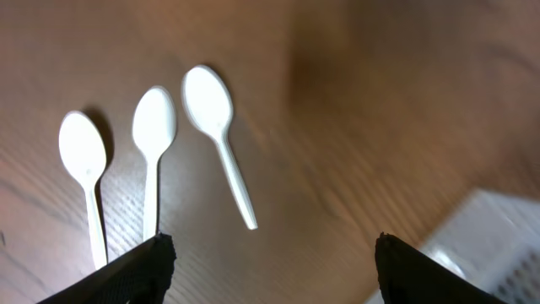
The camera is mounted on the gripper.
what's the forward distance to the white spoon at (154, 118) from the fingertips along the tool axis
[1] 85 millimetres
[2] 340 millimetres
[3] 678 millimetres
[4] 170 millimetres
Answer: [4] 170 millimetres
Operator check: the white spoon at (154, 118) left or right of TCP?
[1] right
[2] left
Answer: [2] left
